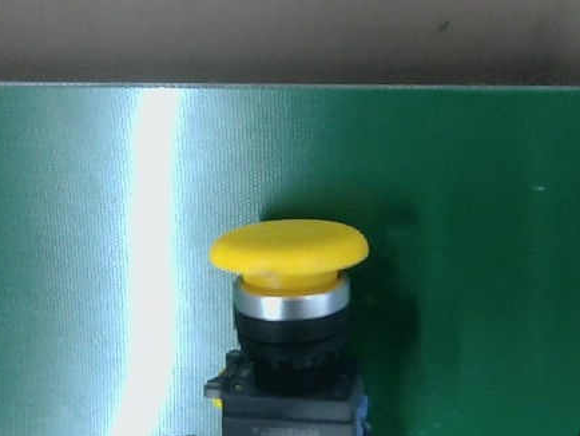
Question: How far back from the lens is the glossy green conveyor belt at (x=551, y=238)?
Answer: About 16.1 centimeters

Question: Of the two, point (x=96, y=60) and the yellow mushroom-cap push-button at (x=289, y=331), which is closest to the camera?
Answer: The yellow mushroom-cap push-button at (x=289, y=331)

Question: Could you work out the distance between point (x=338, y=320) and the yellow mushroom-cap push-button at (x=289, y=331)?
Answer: About 1.3 centimeters

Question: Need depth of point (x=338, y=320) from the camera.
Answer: About 15.2 centimeters

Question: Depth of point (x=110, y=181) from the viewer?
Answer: About 18.4 centimeters

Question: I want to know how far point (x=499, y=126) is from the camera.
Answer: About 16.0 centimeters

